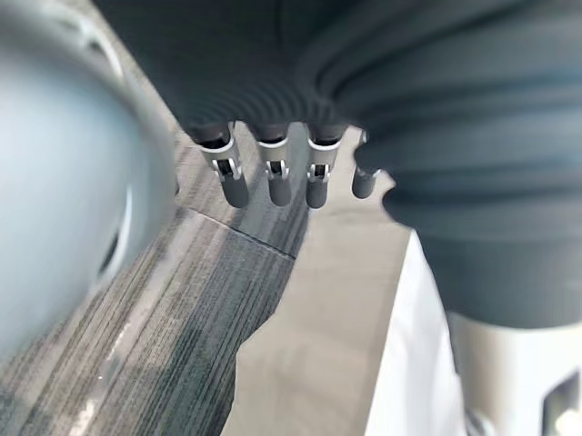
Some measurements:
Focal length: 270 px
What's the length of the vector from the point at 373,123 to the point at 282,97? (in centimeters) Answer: 2.6 cm
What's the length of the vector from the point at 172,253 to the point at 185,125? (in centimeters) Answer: 47.4 cm
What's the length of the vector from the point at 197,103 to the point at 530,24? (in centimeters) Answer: 7.7 cm
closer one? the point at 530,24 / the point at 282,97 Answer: the point at 530,24
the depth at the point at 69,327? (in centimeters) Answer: 44.0 cm
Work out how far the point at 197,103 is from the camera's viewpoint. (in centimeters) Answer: 8.2 cm
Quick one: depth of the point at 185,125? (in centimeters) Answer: 9.6 cm
